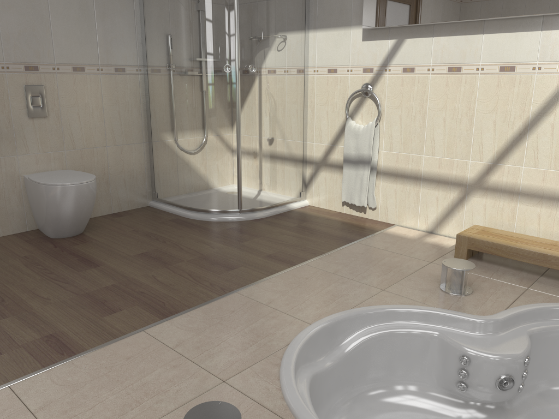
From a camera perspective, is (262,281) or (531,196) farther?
(531,196)

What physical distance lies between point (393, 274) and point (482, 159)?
38.0 inches

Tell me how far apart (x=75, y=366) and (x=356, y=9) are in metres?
2.76

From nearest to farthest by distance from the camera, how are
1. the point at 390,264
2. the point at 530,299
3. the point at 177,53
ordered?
1. the point at 530,299
2. the point at 390,264
3. the point at 177,53

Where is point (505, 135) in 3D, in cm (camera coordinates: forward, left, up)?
(277, -129, 43)

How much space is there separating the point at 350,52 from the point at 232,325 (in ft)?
7.20

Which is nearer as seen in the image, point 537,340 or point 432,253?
point 537,340

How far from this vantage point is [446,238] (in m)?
3.09

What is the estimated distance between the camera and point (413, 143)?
316cm

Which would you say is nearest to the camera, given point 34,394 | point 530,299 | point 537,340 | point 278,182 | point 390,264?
point 34,394

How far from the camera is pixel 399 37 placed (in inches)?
122

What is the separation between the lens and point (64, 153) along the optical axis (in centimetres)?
328

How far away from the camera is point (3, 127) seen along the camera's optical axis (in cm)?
298

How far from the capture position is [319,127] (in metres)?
3.67

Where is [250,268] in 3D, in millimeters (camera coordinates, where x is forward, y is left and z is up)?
(2584, 153, -313)

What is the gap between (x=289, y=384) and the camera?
157 centimetres

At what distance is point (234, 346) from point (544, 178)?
6.44 feet

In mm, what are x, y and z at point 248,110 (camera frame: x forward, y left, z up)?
(3316, 211, 679)

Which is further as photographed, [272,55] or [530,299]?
[272,55]

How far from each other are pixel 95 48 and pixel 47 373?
2393 millimetres

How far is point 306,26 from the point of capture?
354cm

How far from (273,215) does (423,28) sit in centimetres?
161

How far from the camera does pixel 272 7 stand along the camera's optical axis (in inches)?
128
